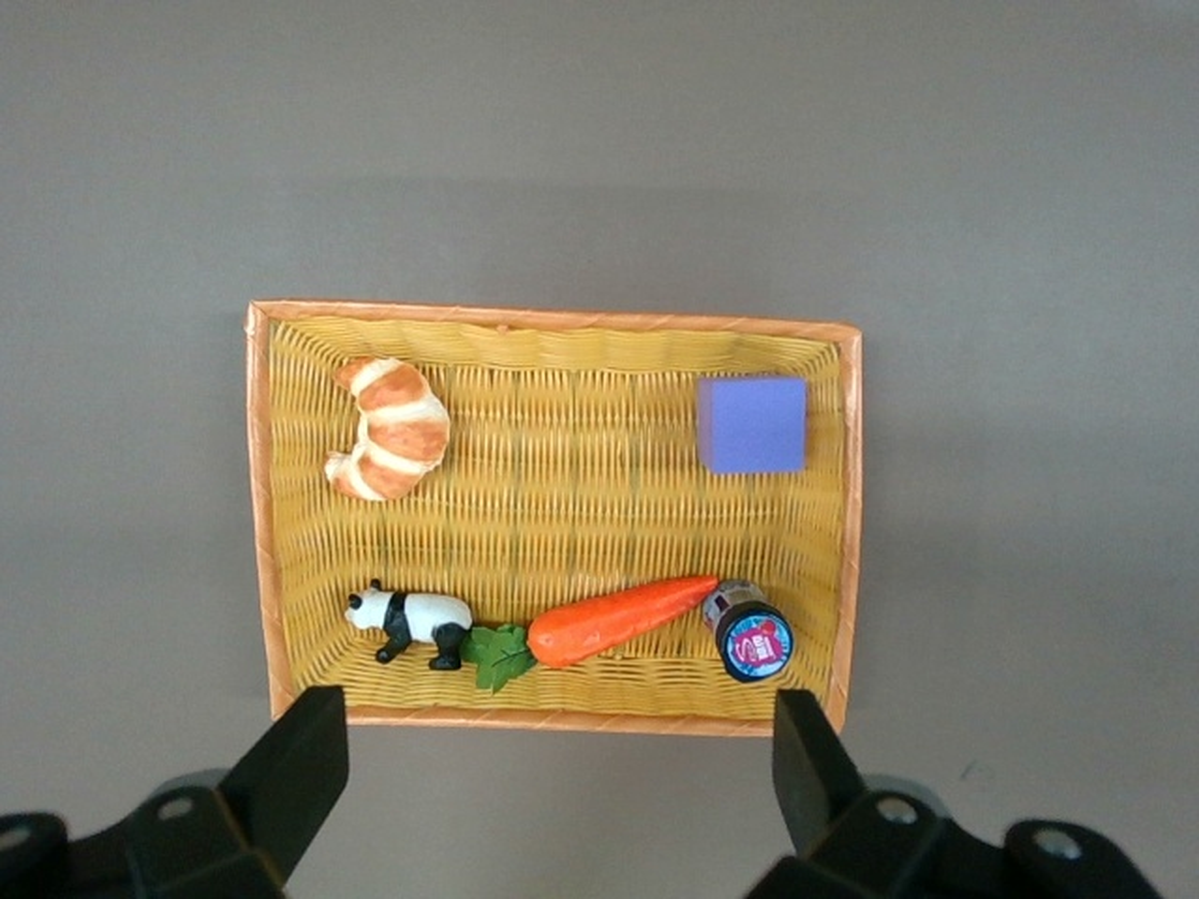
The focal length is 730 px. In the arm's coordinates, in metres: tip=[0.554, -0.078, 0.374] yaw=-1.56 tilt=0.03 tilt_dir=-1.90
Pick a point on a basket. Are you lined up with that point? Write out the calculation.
Basket: pixel (572, 491)
Spot straight below the gripper: (579, 493)
Error right in the image ≈ -0.005 m
Error up in the image ≈ 0.002 m
Image right, in the arm's axes = (cos(yaw), sin(yaw)) = (cos(-1.56), sin(-1.56)) = (0.011, -1.000)
Image up, in the arm's axes = (-sin(yaw), cos(yaw)) = (1.000, 0.011)
Move = error right * image right + error up * image up = -0.005 * (0.011, -1.000) + 0.002 * (1.000, 0.011) = (0.002, 0.005) m
Target = tip + move = (0.554, -0.078) + (0.002, 0.005) = (0.556, -0.073) m
Distance to move = sqrt(0.002^2 + 0.005^2) = 0.005 m
Lined up (within 0.02 m)? 0.005 < 0.02, so yes
